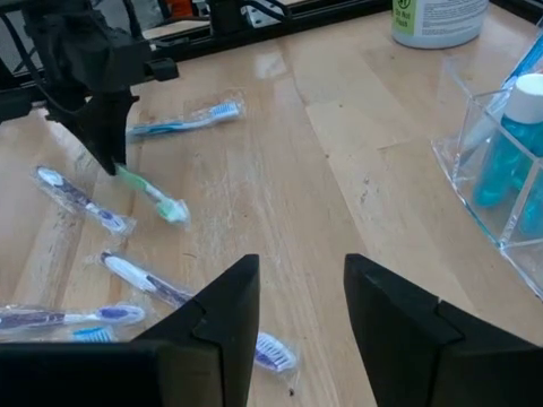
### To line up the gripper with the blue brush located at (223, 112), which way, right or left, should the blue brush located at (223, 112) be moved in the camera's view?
Right.

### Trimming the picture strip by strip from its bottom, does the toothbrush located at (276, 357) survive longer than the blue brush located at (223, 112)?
No.

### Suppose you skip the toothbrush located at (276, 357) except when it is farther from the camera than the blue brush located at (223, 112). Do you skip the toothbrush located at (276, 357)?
Yes.

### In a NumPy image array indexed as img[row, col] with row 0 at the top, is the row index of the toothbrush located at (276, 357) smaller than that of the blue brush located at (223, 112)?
No.

